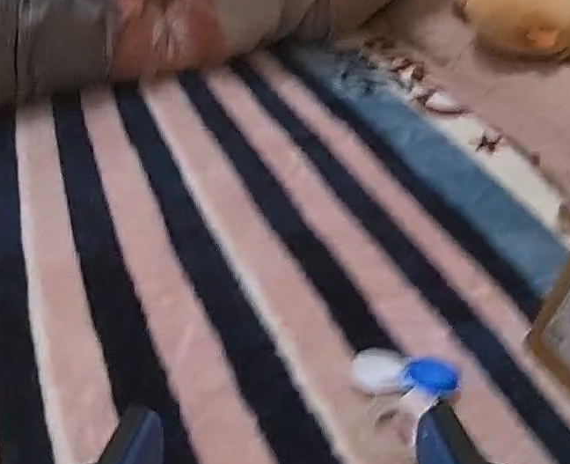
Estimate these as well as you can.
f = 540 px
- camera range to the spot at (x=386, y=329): 32.6 cm
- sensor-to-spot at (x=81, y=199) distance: 40.4 cm
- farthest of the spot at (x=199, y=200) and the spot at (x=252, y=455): the spot at (x=199, y=200)
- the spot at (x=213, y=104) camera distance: 54.1 cm
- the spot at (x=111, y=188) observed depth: 41.9 cm
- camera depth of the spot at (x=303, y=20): 62.9 cm
